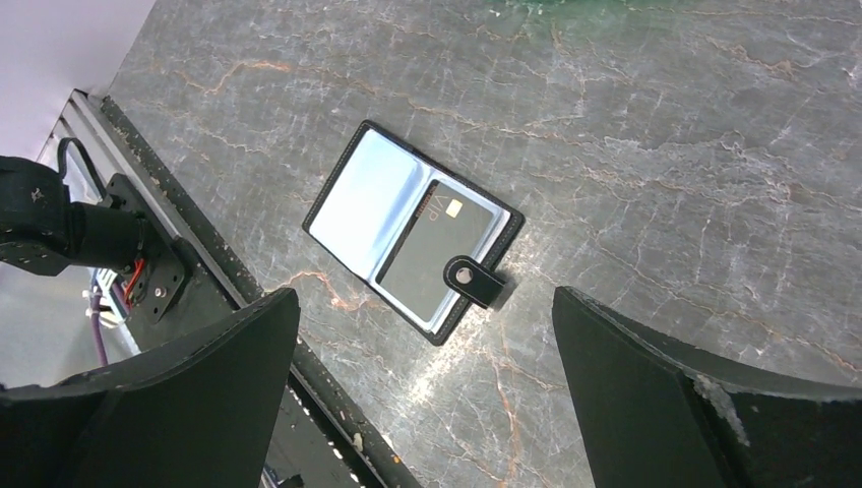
For the next grasp on the black credit card at column 450, row 221, shift left or shift right? Answer: right
What is the remaining forward travel for the fingers to reach the black credit card at column 450, row 221? Use meters. Answer: 0.119 metres
